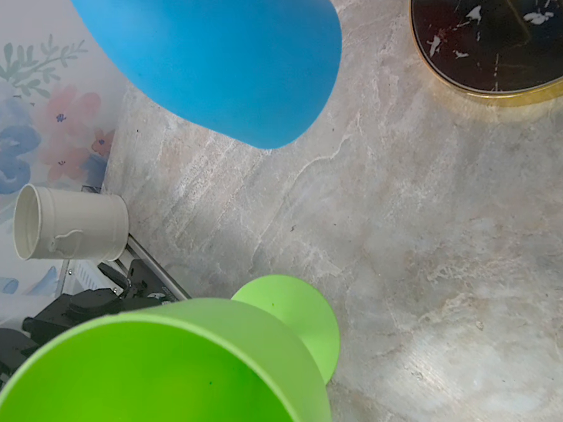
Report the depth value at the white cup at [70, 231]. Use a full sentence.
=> Along the camera's viewing axis, the white cup at [70, 231] is 555 mm out.
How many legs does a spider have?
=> A spider has eight legs.
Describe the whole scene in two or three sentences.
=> A grey, marbled surface fills most of the view, with a bright green open vessel in the foreground and a smooth blue object at the top. A white cup is on the left, near some black items. Part of a dark, glossy object with a gold edge shows in the top right corner.
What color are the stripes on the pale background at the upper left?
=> It has flowers and leaves, not stripes.
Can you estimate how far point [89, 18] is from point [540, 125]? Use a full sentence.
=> The straight-line distance between point [540, 125] and point [89, 18] is 259 mm.
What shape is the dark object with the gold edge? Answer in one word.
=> Round
